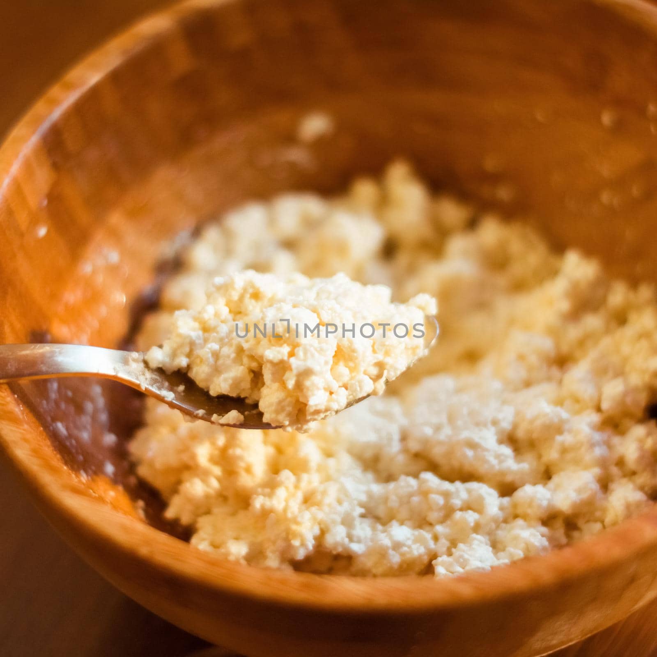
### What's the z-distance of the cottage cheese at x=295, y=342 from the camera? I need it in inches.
The cottage cheese at x=295, y=342 sits about 8.4 inches away.

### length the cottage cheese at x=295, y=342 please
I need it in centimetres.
It's 6.0 centimetres long.

